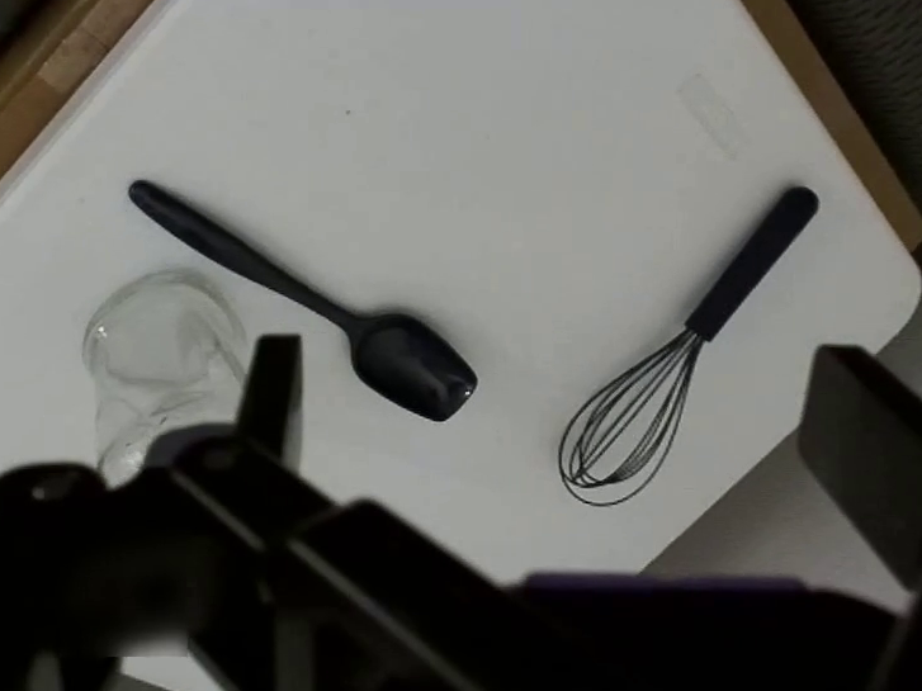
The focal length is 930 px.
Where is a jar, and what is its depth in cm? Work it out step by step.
Pixel: (164, 353)
Endpoints: (95, 399), (238, 320)
Span in pixels = √((238 − 95)² + (399 − 320)²) = 163 px
Actual span ≈ 8.6 cm
Depth = focal length × actual span / span in pixels = 930 × 8.6 / 163 = 49.1 cm
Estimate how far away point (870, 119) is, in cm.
73.2
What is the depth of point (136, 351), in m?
0.472
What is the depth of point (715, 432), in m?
0.739
